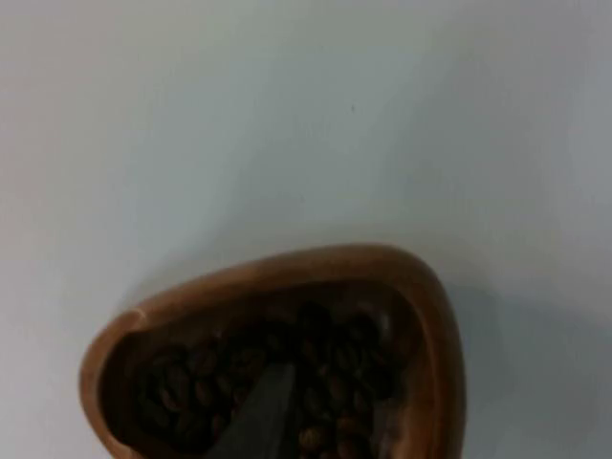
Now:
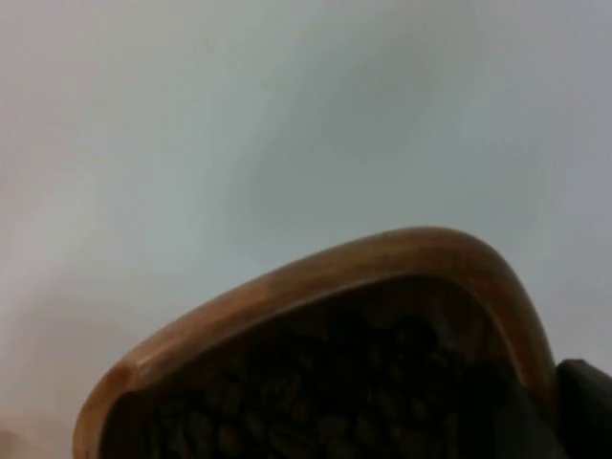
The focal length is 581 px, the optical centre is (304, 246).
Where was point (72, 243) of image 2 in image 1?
out of view
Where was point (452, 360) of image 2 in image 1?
moved
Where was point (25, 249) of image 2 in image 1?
out of view
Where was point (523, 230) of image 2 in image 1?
out of view
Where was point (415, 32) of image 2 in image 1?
out of view
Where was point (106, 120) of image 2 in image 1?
out of view
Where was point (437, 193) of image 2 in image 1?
out of view
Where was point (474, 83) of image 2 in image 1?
out of view
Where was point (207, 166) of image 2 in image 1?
out of view
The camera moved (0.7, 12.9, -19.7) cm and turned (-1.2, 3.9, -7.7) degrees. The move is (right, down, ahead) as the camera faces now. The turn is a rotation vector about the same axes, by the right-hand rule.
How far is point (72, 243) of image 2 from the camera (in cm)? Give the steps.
In image 1: out of view, so can't triangulate
Estimated depth ≈ 34.4 cm
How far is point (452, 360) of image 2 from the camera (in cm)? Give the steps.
In image 1: it moved, so can't triangulate
Estimated depth ≈ 13.2 cm
